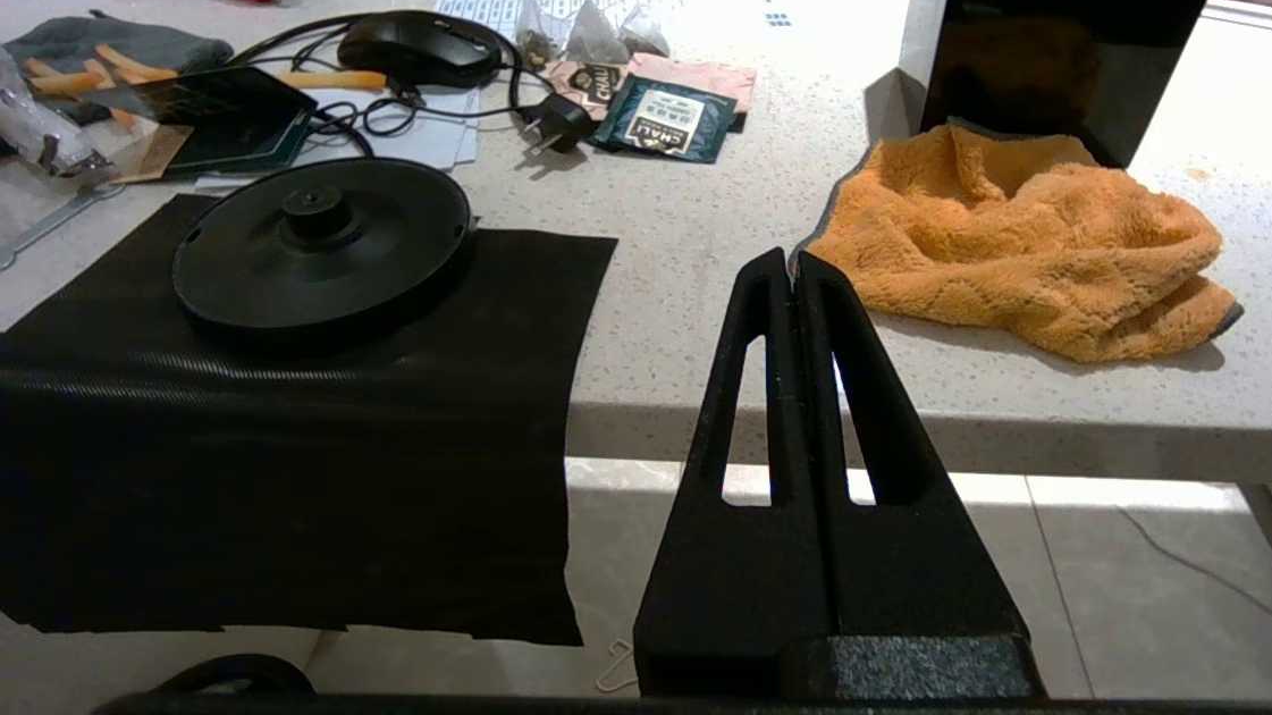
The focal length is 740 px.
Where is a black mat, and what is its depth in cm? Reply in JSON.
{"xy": [283, 443], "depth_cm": 30.4}
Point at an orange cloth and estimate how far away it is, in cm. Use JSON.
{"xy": [1027, 237], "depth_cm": 36.6}
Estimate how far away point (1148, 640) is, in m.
1.118
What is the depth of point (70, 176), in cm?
41.1
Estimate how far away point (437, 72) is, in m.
0.501
